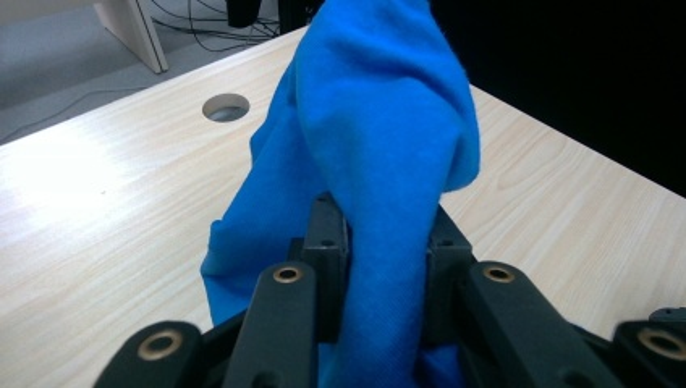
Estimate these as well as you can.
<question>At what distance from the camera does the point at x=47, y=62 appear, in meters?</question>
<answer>The z-distance from the camera to the point at x=47, y=62 is 1.577 m.</answer>
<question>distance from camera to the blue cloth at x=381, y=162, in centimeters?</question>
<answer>The range from the camera to the blue cloth at x=381, y=162 is 8.2 cm.</answer>
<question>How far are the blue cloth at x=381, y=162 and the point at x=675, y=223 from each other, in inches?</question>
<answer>A straight line from the blue cloth at x=381, y=162 to the point at x=675, y=223 would be 14.8 in long.</answer>
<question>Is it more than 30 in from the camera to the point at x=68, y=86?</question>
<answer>yes</answer>
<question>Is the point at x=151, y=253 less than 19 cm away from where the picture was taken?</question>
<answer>no</answer>
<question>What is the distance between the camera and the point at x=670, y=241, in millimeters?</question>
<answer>In camera coordinates, the point at x=670, y=241 has a depth of 304 mm.</answer>
